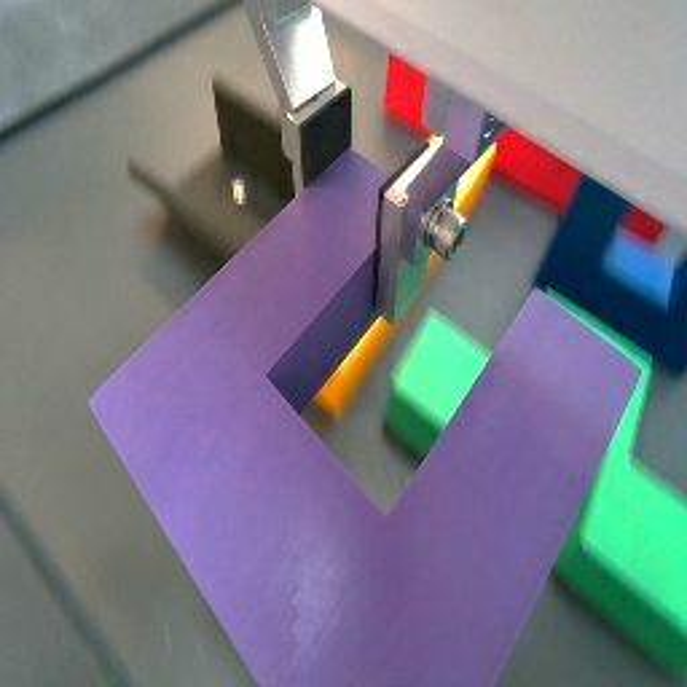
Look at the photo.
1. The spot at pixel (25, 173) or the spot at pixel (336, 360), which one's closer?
The spot at pixel (336, 360), it seems.
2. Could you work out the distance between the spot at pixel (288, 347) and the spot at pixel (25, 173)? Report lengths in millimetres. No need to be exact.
Roughly 326mm.
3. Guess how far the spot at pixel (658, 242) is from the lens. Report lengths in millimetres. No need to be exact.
Somewhere near 321mm.
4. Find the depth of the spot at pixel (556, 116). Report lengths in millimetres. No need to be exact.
Estimated at 62mm.
